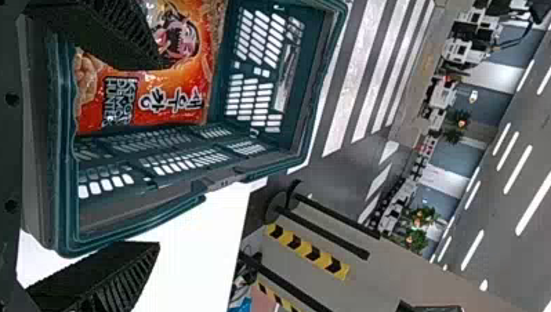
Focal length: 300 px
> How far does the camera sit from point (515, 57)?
7.86 m.
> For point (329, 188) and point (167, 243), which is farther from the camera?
Point (329, 188).
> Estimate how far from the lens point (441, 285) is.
2.50 m.
